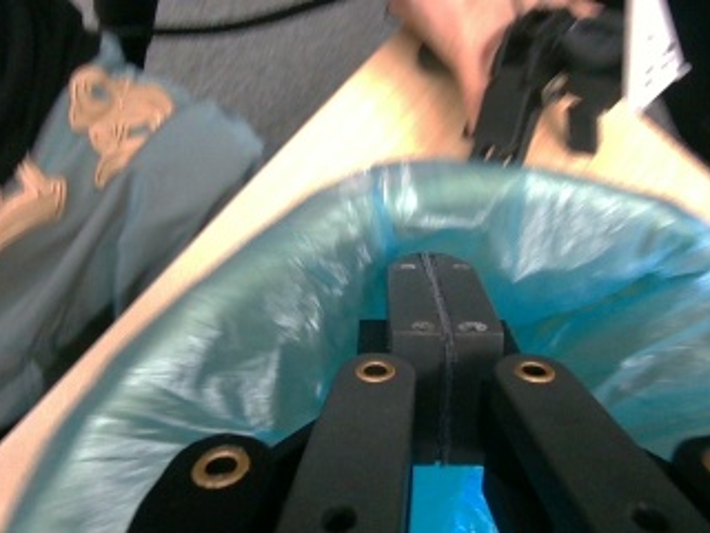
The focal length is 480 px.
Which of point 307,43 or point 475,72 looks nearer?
point 475,72

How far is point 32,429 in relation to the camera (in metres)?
0.25

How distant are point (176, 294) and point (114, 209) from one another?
0.11 metres

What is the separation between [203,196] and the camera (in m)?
0.37

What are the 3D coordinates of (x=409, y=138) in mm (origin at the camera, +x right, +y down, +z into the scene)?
(40, -92, 345)

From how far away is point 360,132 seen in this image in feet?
1.11

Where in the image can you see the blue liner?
(637,260)

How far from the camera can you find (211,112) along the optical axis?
0.40 meters

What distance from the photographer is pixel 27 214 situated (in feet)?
1.02

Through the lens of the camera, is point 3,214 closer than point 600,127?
Yes

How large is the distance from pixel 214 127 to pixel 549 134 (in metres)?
0.27

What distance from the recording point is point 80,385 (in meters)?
0.26

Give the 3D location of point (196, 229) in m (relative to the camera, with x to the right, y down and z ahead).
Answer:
(-0.119, -0.028, 0.371)

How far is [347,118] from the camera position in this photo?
33.8cm

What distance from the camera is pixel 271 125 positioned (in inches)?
41.11

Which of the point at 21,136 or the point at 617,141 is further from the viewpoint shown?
the point at 617,141

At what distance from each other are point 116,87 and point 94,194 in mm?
93

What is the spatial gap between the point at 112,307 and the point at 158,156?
4.69 inches
